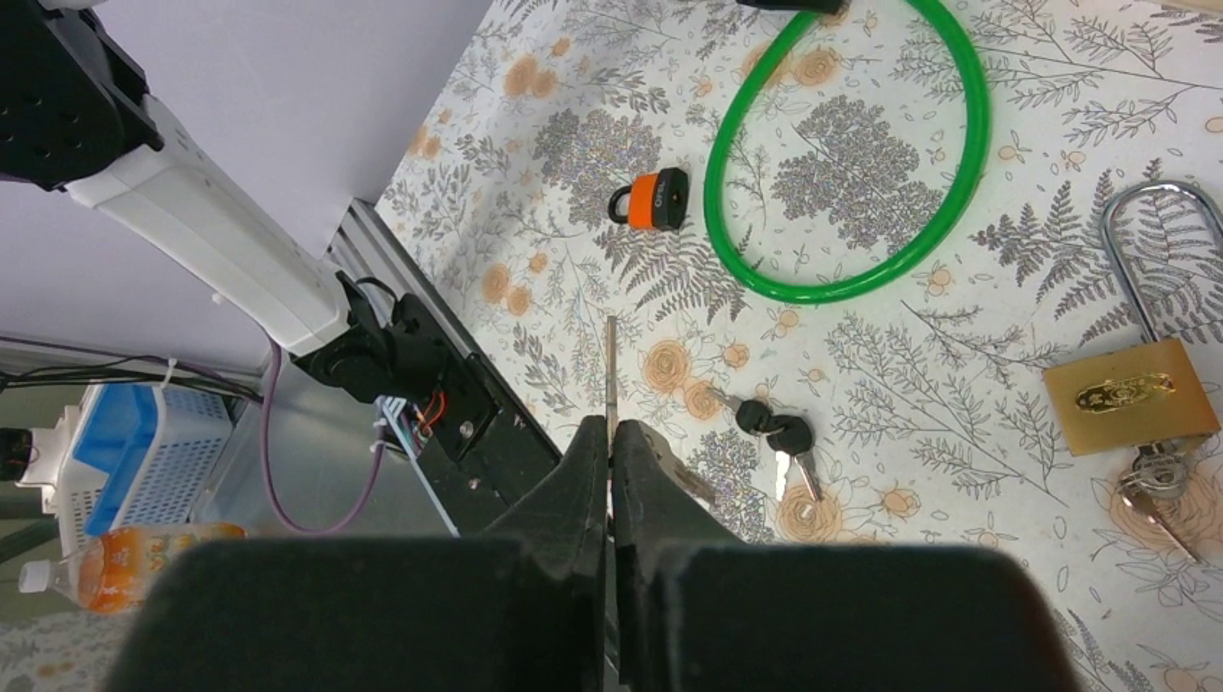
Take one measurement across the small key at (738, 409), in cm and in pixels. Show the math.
True size ≈ 4.3 cm
Edge pixels: (714, 397), (768, 424)
Apparent size = sqrt((768 - 714)^2 + (424 - 397)^2) = 60 px
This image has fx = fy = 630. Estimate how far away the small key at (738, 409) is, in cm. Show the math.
Distance = focal length * true size / apparent size = 630 * 4.3 / 60 = 45.1 cm
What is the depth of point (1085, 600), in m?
0.301
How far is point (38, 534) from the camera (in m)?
2.300
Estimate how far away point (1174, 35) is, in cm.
32.2
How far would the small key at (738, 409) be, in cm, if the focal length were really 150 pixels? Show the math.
Distance = focal length * true size / apparent size = 150 * 4.3 / 60 = 10.8 cm
